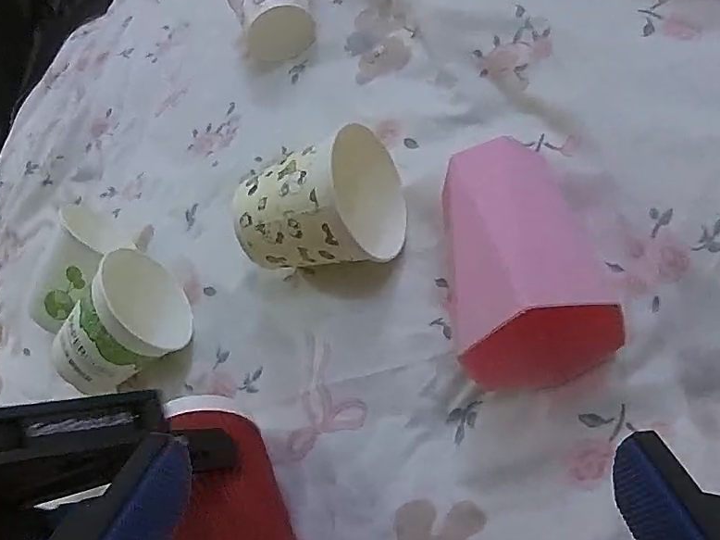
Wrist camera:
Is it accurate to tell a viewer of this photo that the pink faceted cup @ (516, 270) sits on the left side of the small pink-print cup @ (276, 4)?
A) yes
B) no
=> B
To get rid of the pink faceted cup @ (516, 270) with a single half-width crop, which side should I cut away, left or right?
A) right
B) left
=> A
